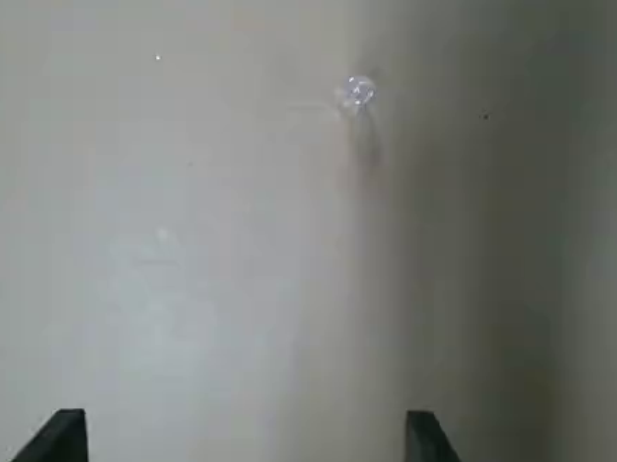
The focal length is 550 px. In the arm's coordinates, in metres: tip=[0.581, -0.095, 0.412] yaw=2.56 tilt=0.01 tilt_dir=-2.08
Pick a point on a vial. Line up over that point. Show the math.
Vial: pixel (357, 92)
Going straight down, the gripper lands at: (277, 242)
Offset right in the image ≈ 0.079 m
Offset up in the image ≈ 0.150 m
Image right, in the arm's axes = (cos(yaw), sin(yaw)) = (cos(2.56), sin(2.56)) = (-0.836, 0.549)
Image up, in the arm's axes = (-sin(yaw), cos(yaw)) = (-0.549, -0.836)
Move = offset right · image right + offset up · image up = 0.079 · (-0.836, 0.549) + 0.150 · (-0.549, -0.836) = (-0.148, -0.082) m
New position = tip + move = (0.581, -0.095) + (-0.148, -0.082) = (0.433, -0.177) m
Distance to move = √((-0.148)² + (-0.082)²) = 0.169 m
Lined up before the move (within 0.02 m)? 0.169 ≥ 0.02, so no
